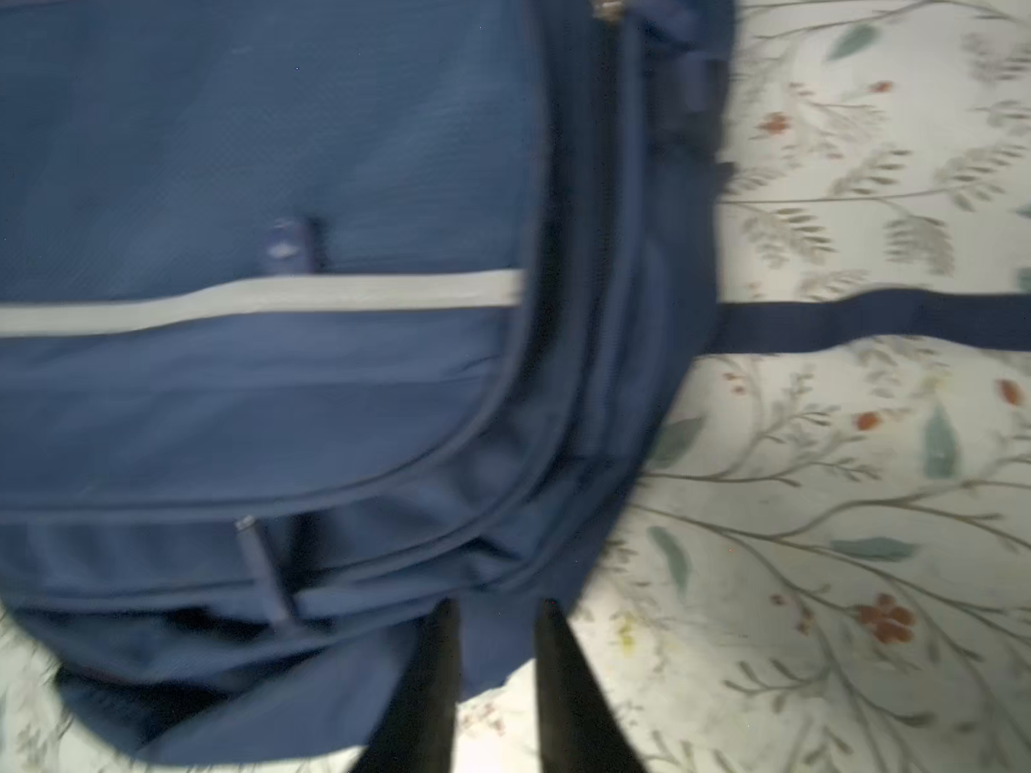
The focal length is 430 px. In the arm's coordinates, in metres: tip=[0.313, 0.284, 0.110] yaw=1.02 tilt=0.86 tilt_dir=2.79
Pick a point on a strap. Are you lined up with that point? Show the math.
Strap: pixel (914, 310)
Going straight down, the gripper lands at: (535, 599)
Gap right in the image ≈ 0.162 m
Gap up in the image ≈ 0.104 m
Image right, in the arm's axes = (cos(yaw), sin(yaw)) = (cos(1.02), sin(1.02)) = (0.523, 0.852)
Image up, in the arm's axes = (-sin(yaw), cos(yaw)) = (-0.852, 0.523)
Move = gap right * image right + gap up * image up = 0.162 * (0.523, 0.852) + 0.104 * (-0.852, 0.523) = (-0.004, 0.192) m
Goal = tip + move = (0.313, 0.284) + (-0.004, 0.192) = (0.309, 0.476) m
Distance to move = sqrt((-0.004)^2 + 0.192^2) = 0.192 m
Lined up (within 0.02 m)? 0.192 >= 0.02, so no
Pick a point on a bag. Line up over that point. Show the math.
Bag: pixel (312, 315)
Going straight down, the gripper lands at: (535, 599)
Gap right in the image ≈ -0.049 m
Gap up in the image ≈ 0.071 m
Image right, in the arm's axes = (cos(yaw), sin(yaw)) = (cos(1.02), sin(1.02)) = (0.523, 0.852)
Image up, in the arm's axes = (-sin(yaw), cos(yaw)) = (-0.852, 0.523)
Move = gap right * image right + gap up * image up = -0.049 * (0.523, 0.852) + 0.071 * (-0.852, 0.523) = (-0.086, -0.005) m
Goal = tip + move = (0.313, 0.284) + (-0.086, -0.005) = (0.227, 0.279) m
Distance to move = sqrt((-0.086)^2 + (-0.005)^2) = 0.086 m
Lined up before the move (within 0.02 m)? 0.086 >= 0.02, so no
